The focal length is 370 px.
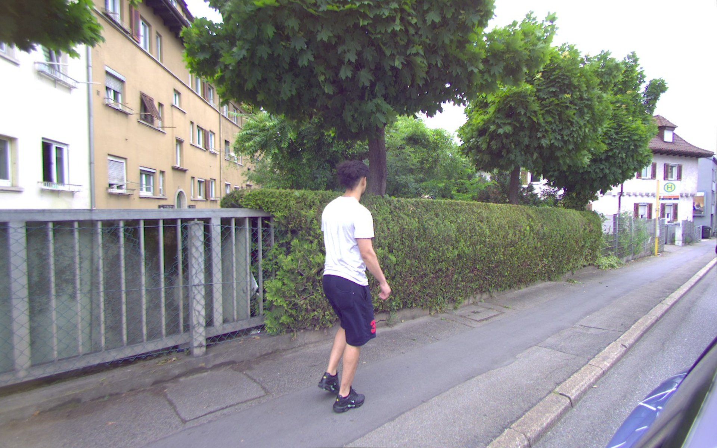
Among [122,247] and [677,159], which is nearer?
[122,247]

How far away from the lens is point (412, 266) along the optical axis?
478 centimetres

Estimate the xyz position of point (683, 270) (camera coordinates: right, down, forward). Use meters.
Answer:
(10.15, 1.49, 11.39)

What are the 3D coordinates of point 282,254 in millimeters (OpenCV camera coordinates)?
(-708, 334, 3668)

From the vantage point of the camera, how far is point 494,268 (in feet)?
20.8

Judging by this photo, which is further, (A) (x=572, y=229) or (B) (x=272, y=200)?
(A) (x=572, y=229)

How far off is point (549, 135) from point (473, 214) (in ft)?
7.77

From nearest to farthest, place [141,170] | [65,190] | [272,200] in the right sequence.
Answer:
1. [272,200]
2. [65,190]
3. [141,170]

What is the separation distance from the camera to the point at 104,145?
12.7 m

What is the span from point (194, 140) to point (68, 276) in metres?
19.9

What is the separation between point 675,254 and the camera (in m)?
17.0

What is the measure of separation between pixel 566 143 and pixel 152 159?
15660 mm

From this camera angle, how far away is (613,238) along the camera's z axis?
12133mm

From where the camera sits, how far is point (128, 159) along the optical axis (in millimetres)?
14103

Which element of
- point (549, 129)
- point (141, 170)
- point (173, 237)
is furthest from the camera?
point (141, 170)

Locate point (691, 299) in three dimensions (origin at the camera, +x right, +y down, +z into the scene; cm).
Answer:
(674, 153, 741)

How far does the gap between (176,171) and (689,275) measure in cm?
2026

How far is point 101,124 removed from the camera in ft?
41.1

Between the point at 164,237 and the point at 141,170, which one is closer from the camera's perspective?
the point at 164,237

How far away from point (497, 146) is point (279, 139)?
8.13 metres

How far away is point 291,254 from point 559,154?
6.12 m

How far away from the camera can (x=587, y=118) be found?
6955mm

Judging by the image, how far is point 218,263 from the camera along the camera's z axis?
3307 mm
